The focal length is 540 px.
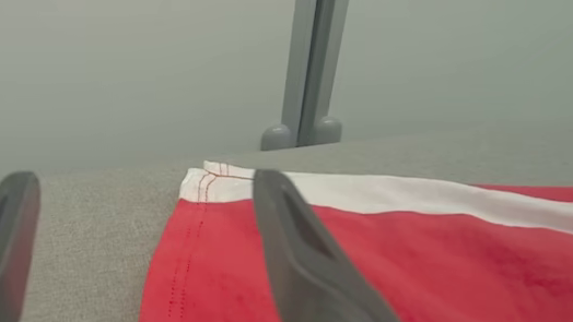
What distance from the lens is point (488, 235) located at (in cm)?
29.4

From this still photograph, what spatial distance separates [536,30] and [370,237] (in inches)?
25.80

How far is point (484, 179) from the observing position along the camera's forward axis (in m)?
0.404

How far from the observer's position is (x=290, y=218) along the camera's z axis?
97mm

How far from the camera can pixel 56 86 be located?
22.51 inches

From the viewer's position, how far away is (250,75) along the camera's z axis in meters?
0.685

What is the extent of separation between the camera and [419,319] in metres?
0.248

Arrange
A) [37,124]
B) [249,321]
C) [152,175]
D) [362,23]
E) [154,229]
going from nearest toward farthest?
[249,321], [154,229], [152,175], [37,124], [362,23]

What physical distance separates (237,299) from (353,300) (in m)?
0.166

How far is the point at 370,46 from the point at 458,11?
0.128m

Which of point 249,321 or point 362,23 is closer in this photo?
point 249,321

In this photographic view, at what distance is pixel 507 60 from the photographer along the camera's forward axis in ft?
2.775

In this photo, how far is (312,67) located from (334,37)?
0.046 metres

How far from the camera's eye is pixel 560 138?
1.622 feet

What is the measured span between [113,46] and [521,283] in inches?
18.41

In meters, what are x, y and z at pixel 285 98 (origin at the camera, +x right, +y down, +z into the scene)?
(-0.002, -0.083, 0.726)

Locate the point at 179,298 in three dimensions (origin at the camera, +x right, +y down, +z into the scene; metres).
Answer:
(-0.047, 0.063, 0.239)

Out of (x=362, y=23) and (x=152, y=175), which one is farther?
(x=362, y=23)

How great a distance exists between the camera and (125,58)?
1.953 feet

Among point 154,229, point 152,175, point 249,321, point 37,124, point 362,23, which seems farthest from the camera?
point 362,23

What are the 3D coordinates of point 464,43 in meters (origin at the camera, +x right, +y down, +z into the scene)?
(0.237, -0.163, 0.799)

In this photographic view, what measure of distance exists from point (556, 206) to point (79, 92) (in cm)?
47.4
